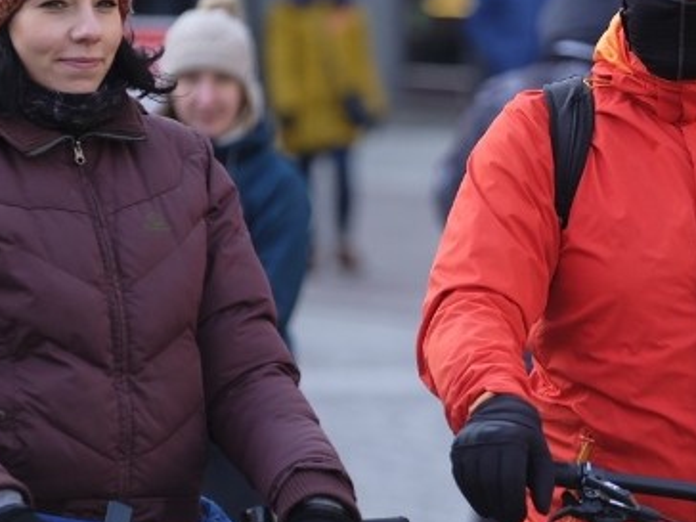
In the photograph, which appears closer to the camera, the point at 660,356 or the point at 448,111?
the point at 660,356

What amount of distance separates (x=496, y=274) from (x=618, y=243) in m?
0.21

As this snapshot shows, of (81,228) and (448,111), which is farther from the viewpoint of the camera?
(448,111)

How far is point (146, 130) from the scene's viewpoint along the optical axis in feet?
24.7

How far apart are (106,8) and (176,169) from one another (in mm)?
282

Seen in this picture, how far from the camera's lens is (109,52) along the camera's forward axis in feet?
24.9

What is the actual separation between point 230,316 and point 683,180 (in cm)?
64

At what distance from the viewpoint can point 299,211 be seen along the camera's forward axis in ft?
38.8

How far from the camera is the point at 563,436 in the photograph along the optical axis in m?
7.54

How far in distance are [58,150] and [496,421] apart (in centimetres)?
108

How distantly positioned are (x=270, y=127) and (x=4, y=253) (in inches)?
211

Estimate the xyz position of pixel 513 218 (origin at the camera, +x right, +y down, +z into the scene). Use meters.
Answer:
(0.22, -0.06, 7.28)

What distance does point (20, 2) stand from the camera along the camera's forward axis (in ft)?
24.8

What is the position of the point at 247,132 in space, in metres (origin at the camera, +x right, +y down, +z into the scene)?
(-0.22, -0.28, 12.03)

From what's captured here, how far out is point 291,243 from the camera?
38.7 feet

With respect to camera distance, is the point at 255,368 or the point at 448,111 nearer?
the point at 255,368

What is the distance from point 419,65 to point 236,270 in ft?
171

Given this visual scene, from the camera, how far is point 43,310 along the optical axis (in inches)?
280

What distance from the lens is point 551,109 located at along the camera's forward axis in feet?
24.6

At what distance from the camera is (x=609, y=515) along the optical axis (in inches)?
268

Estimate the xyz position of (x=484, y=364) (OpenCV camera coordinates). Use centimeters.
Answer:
(17, 13, 690)
